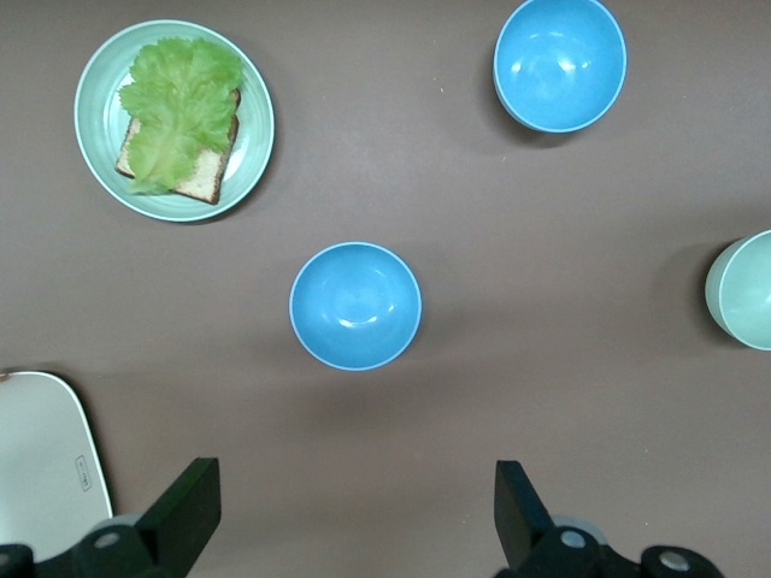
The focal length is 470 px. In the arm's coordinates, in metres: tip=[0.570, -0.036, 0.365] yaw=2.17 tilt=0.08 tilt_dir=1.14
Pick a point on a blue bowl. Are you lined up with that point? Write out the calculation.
Blue bowl: pixel (355, 307)
Where the gripper would land: (367, 301)
Offset right in the picture ≈ -0.013 m
Offset up in the picture ≈ -0.007 m
Picture right, in the arm's axes = (cos(yaw), sin(yaw)) = (cos(2.17), sin(2.17)) = (-0.564, 0.826)
Picture up, in the arm's axes = (-sin(yaw), cos(yaw)) = (-0.826, -0.564)
Move = offset right × picture right + offset up × picture up = -0.013 × (-0.564, 0.826) + (-0.007) × (-0.826, -0.564) = (0.013, -0.007) m
Target = tip + move = (0.570, -0.036) + (0.013, -0.007) = (0.583, -0.043) m
Distance to move = √(0.013² + (-0.007)²) = 0.015 m
Lined up (within 0.02 m)? 0.015 < 0.02, so yes
